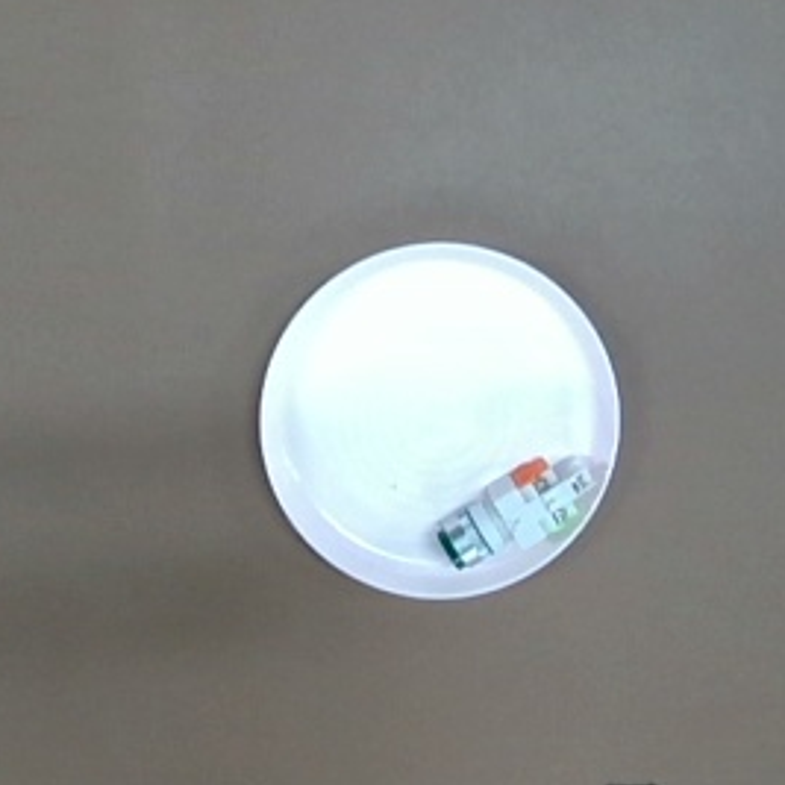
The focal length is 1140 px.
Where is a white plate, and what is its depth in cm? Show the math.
Location: (439, 368)
Edges: (313, 548), (566, 294)
Span in the image = √((566 - 313)² + (548 - 294)²) = 359 px
Physical span ≈ 18.5 cm
Distance from the camera = focal length × physical span / span in the image = 1140 × 18.5 / 359 = 58.7 cm
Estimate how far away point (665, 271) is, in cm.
58.8
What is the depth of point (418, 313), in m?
0.590
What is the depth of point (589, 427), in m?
0.592
